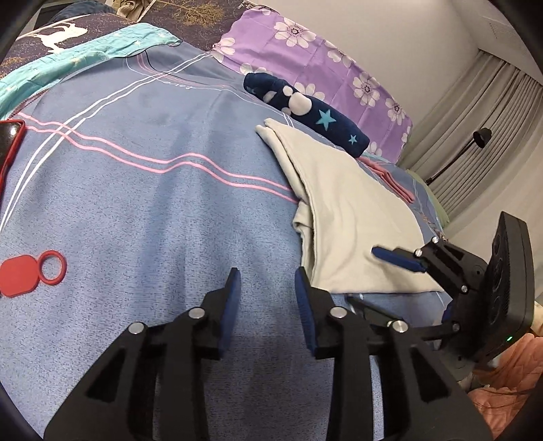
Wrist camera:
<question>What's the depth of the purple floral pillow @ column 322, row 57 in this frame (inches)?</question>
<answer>35.9</answer>
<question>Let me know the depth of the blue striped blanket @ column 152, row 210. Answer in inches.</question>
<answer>5.1</answer>
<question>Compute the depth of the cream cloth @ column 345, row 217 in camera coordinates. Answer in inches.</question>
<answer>9.3</answer>
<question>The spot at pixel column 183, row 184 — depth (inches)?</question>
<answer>6.0</answer>
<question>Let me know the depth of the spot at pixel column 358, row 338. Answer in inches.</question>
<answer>2.5</answer>
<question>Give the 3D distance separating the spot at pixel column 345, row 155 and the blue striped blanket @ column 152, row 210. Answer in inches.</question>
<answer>14.6</answer>
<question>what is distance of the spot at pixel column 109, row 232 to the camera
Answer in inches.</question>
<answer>4.1</answer>
